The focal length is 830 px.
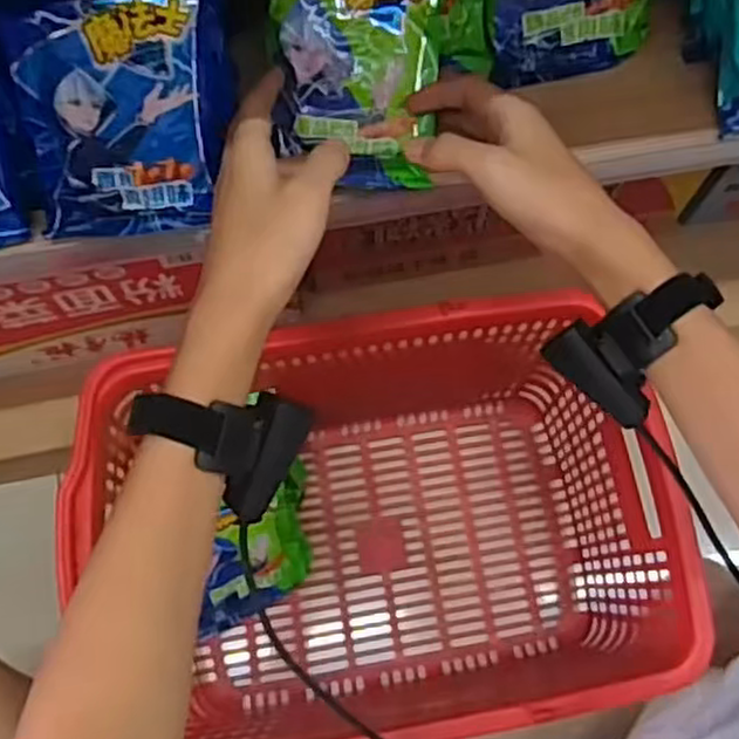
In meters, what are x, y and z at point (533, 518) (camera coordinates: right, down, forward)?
(0.180, 0.162, 0.905)

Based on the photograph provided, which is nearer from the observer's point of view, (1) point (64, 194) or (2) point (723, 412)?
(2) point (723, 412)

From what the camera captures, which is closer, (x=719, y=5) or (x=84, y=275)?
(x=719, y=5)

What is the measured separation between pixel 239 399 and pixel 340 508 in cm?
49.7

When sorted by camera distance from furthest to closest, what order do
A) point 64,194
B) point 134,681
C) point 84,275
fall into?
point 84,275 → point 64,194 → point 134,681

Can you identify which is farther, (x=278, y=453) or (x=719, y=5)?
(x=719, y=5)

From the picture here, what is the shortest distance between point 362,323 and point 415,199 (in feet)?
0.671

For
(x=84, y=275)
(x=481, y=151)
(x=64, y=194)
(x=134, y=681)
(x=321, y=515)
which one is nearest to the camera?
(x=134, y=681)

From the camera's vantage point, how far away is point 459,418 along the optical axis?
926 mm

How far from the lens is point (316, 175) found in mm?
446

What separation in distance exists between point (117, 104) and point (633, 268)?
31.9 centimetres

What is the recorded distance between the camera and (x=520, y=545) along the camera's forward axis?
889 mm

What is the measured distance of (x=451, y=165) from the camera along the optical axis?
46.9cm

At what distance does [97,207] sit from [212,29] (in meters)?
0.136

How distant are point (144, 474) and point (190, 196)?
0.207 metres

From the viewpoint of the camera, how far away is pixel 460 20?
1.871ft

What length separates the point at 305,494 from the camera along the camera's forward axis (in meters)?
0.908

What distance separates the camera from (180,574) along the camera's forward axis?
40.7cm

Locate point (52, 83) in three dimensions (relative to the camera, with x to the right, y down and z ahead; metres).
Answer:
(-0.189, -0.171, 0.494)

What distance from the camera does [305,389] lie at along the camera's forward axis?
925mm

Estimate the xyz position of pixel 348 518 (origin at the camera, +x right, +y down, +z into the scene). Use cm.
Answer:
(-2.2, 16.0, 90.1)

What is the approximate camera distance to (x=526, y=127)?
0.471 m

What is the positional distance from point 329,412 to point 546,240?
1.662ft
